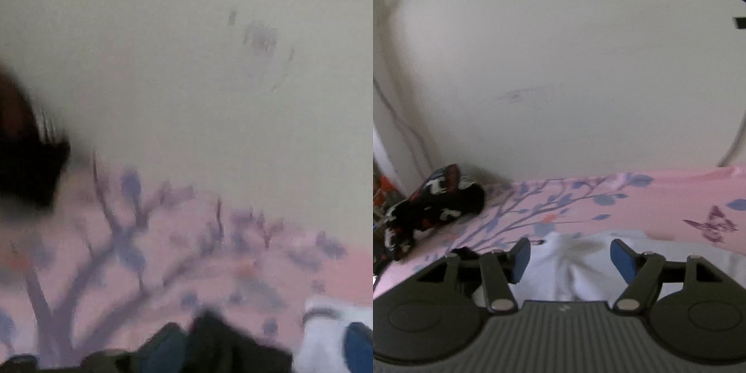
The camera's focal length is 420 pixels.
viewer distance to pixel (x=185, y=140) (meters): 0.488
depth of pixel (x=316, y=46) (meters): 0.432
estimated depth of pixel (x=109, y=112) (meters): 0.474
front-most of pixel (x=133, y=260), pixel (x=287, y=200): pixel (x=133, y=260)
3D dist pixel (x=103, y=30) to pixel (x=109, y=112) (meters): 0.096
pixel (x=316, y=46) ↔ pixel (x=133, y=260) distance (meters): 0.303
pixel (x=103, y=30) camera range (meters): 0.431
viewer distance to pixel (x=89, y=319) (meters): 0.316
